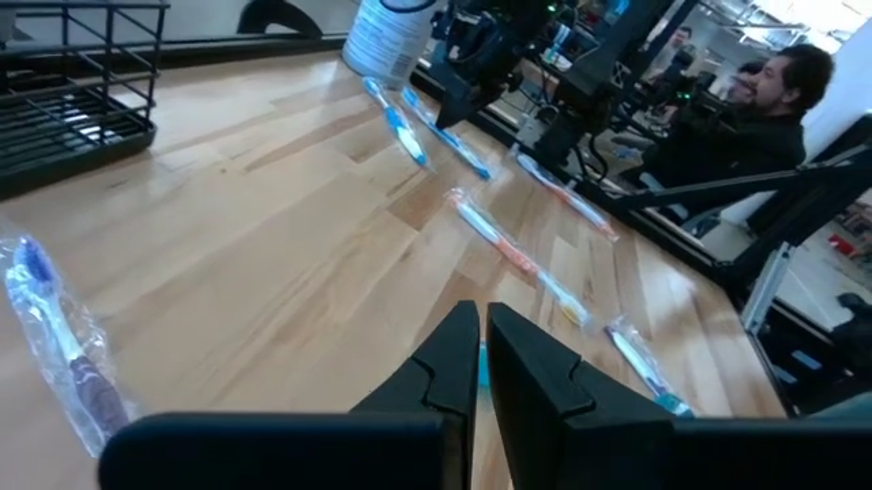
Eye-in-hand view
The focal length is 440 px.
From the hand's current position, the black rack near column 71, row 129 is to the left.
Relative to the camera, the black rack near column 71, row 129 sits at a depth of 27.6cm.
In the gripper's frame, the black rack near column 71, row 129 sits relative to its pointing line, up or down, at 3.2cm up.
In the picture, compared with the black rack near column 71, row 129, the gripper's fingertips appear lower.
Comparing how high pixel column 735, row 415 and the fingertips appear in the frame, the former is lower.
